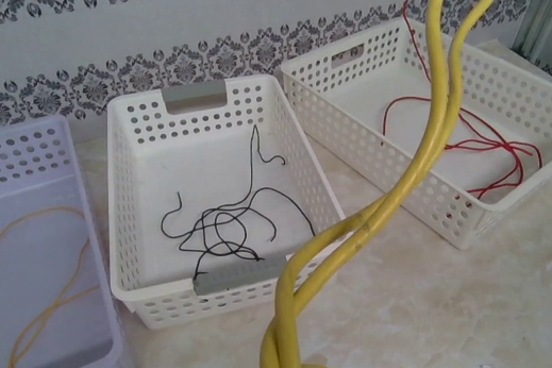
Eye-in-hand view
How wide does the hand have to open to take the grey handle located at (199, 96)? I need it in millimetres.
31
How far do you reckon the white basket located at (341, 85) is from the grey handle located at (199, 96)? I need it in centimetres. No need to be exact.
23
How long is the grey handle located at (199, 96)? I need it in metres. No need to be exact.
0.08
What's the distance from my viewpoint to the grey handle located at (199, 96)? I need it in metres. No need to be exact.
0.53
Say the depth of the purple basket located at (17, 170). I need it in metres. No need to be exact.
0.50
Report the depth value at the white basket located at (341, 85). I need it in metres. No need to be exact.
0.64
